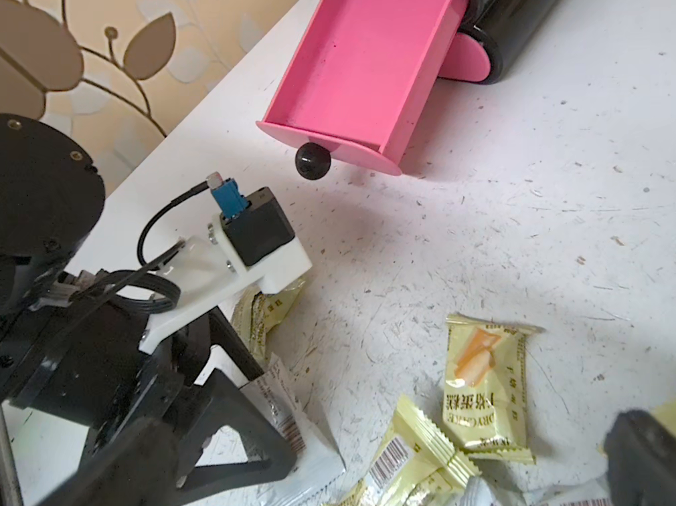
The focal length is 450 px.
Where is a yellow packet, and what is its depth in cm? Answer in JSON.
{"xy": [485, 377], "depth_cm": 24.1}
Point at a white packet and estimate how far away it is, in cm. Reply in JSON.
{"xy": [320, 463], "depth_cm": 26.7}
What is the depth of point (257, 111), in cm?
59.0
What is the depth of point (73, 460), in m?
0.367
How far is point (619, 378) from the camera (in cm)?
23.1
